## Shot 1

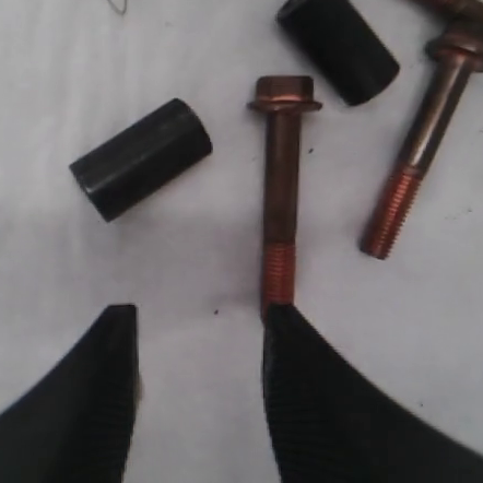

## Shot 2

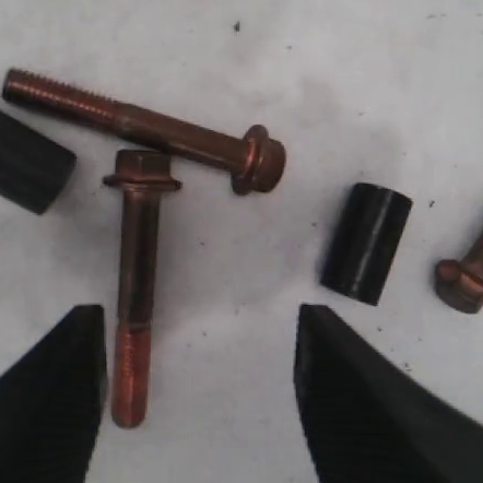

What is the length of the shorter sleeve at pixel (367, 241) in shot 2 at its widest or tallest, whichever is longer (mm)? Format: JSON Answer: {"value_mm": 34}
